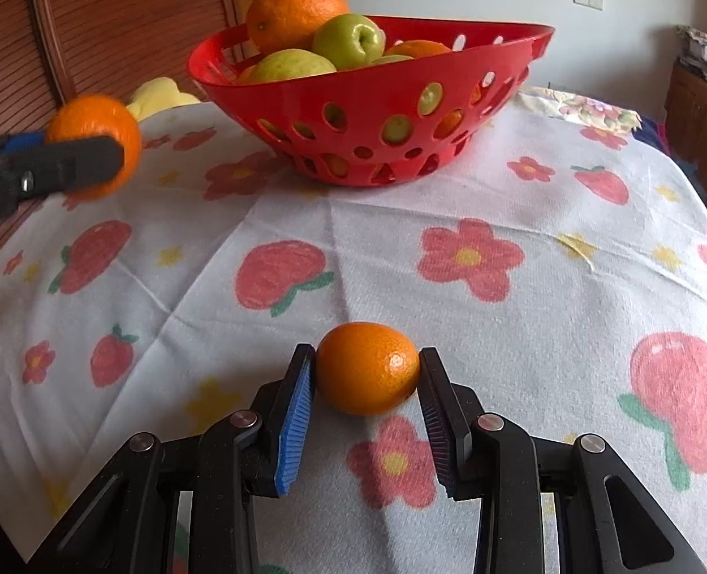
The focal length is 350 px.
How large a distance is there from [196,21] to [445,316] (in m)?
1.219

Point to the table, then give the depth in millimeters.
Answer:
(195,234), 205 millimeters

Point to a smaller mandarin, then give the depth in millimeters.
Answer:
(368, 368), 105 millimeters

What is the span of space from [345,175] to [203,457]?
17.2 centimetres

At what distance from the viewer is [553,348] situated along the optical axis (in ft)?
0.428

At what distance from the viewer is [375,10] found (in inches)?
60.40

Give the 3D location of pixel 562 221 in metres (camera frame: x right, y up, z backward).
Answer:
(0.125, 0.037, -0.179)

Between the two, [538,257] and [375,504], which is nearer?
[375,504]

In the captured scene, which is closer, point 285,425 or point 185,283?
point 285,425

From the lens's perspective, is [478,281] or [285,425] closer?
[285,425]

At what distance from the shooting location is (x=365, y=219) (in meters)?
0.196

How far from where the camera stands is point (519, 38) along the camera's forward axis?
18.4 cm

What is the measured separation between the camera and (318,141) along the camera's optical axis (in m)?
0.161

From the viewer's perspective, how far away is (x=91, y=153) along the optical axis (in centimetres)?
8.7

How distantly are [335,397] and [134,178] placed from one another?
0.296 metres

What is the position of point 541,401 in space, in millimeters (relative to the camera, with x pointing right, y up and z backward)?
(72, -46, -117)

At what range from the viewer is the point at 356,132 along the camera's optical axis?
0.152 meters

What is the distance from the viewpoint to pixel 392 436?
0.117 meters

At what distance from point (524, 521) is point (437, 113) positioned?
0.155 m
